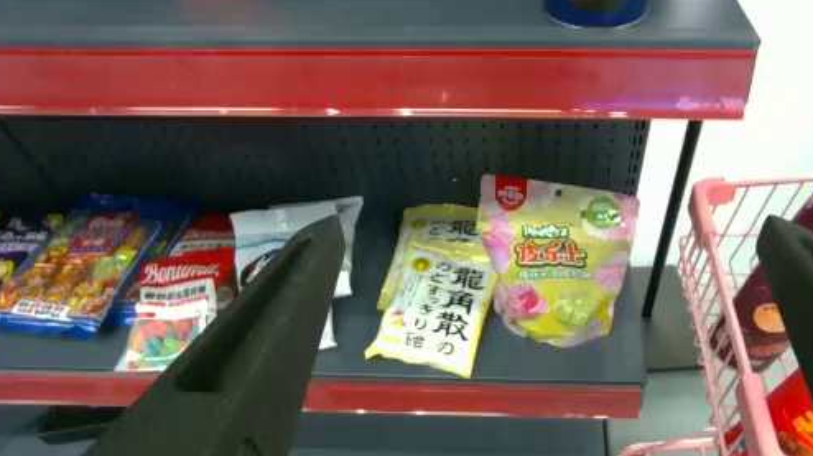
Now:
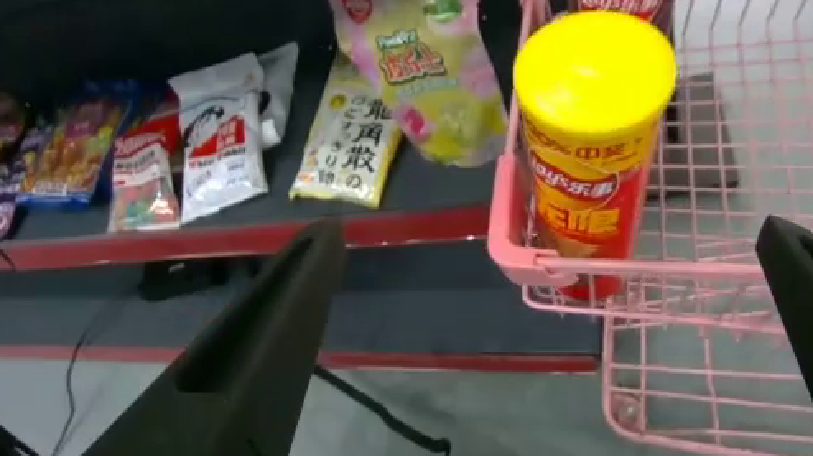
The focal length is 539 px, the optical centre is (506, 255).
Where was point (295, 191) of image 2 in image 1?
[375, 351]
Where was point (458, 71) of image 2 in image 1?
[597, 267]
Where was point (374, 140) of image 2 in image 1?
[465, 309]
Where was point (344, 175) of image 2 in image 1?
[435, 340]
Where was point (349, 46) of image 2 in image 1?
[490, 227]
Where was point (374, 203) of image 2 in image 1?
[467, 372]
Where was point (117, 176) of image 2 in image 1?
[145, 307]
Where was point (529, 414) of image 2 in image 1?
out of view
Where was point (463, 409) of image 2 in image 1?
out of view
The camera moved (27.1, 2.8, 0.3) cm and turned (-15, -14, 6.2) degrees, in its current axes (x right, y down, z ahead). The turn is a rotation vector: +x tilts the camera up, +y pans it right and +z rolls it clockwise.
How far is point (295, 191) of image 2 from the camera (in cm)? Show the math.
Same point in image 1: (375, 351)
Lens distortion: small
Corrected for the turn = (375, 351) rotated by (15, 14, -6.2) degrees = (514, 214)
Shift in x = 514 - 295 = 219 px
Pixels from centre = 514 - 506 = 8 px
Depth = (focal length × move right - pixels from centre × move ahead) / shift = (539 × 27.1 - 8 × 0.3) / 219 = (14606.9 - 2.4) / 219 = 14604.5 / 219 = 66.7 cm
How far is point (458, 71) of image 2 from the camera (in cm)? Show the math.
Same point in image 1: (597, 267)
Lens distortion: small
Corrected for the turn = (597, 267) rotated by (15, 14, -6.2) degrees = (740, 99)
Shift in x = 740 - 458 = 282 px
Pixels from centre = 740 - 506 = 234 px
Depth = (focal length × move right - pixels from centre × move ahead) / shift = (539 × 27.1 - 234 × 0.3) / 282 = (14606.9 - 70.2) / 282 = 14536.7 / 282 = 51.5 cm
